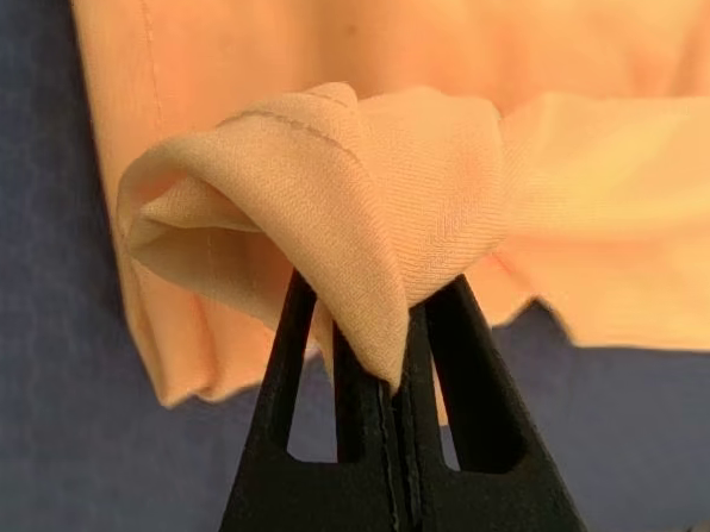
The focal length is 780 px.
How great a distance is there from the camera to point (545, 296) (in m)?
0.19

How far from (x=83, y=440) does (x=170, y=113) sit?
0.07 metres

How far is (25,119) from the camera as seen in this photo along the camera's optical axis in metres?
0.13

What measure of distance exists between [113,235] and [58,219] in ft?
0.03

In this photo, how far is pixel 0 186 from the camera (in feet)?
0.43

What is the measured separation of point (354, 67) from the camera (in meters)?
0.16

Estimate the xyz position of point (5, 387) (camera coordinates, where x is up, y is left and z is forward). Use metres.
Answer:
(-0.022, 0.065, 0.140)

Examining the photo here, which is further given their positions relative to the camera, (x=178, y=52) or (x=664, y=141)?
(x=664, y=141)

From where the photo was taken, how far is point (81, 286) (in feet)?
0.47

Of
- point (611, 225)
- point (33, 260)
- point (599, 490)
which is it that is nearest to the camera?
point (33, 260)

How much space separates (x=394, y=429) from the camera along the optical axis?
8.9 centimetres

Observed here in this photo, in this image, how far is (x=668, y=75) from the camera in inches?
8.83

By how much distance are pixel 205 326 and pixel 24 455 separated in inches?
1.71

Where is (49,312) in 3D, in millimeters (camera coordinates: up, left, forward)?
(-9, 57, 140)

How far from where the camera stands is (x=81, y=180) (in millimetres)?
139

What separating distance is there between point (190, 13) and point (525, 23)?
0.09 metres

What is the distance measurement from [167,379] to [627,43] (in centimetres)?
15.0

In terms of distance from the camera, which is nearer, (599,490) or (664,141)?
(664,141)

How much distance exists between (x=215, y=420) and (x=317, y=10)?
0.09m

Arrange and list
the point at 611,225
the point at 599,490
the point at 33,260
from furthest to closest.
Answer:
the point at 599,490 > the point at 611,225 > the point at 33,260

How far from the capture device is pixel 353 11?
160 mm

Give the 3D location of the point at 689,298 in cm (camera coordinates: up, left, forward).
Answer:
(-0.9, -9.5, 23.0)

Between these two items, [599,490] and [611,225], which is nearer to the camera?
[611,225]
